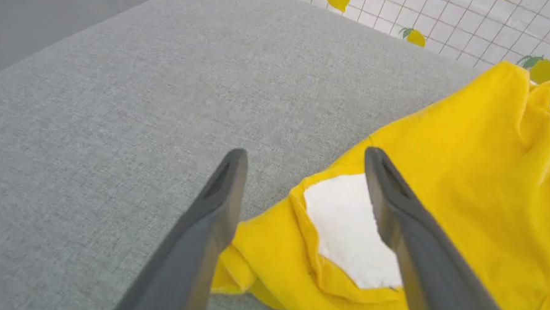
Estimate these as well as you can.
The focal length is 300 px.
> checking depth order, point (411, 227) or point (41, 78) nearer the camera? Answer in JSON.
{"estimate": "point (411, 227)"}
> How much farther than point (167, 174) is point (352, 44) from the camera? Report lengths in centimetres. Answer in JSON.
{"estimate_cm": 13.0}
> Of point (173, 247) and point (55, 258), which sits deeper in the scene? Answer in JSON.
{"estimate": "point (55, 258)"}
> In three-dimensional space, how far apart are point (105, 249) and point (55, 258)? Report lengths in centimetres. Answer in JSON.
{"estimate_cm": 2.2}
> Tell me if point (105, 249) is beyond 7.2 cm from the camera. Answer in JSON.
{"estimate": true}
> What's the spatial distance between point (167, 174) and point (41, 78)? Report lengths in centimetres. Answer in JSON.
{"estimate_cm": 14.3}
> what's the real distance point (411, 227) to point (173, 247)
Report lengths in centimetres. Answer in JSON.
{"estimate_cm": 5.8}
